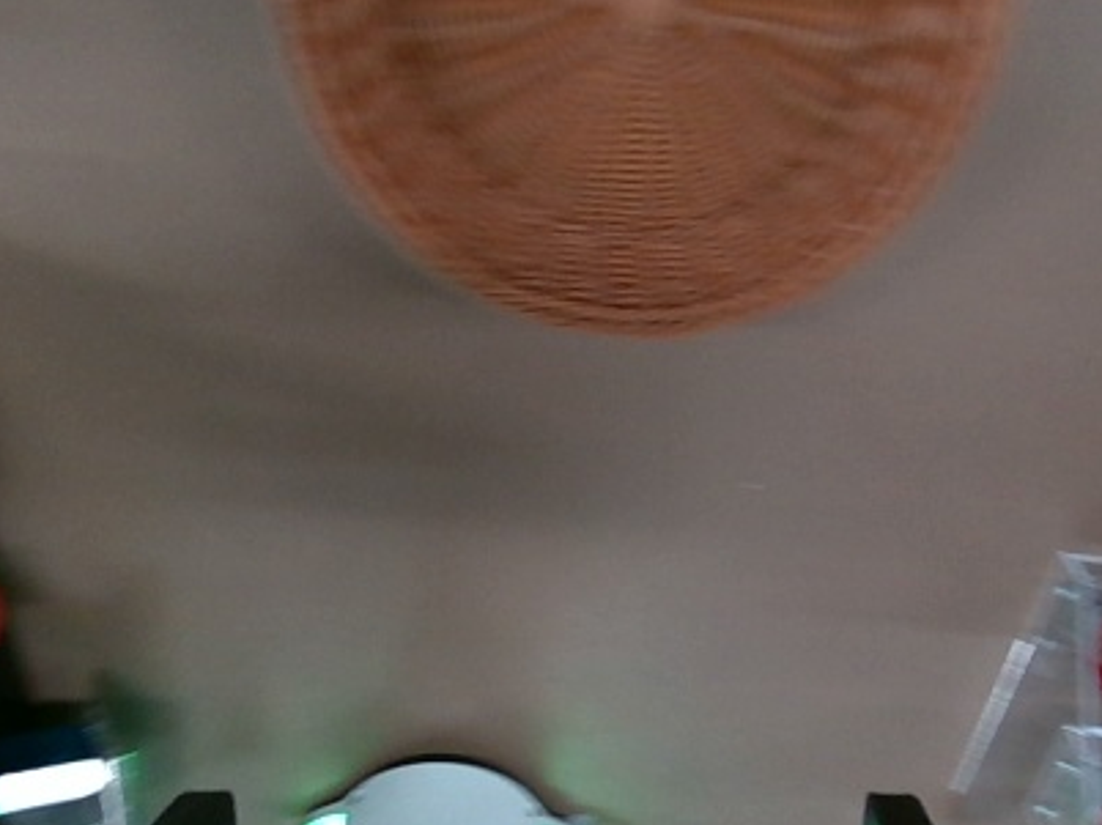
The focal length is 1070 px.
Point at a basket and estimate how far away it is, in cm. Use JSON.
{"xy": [645, 34], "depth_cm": 47.4}
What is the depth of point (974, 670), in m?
0.711
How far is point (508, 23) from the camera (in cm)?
46.9
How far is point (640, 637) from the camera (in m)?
0.684
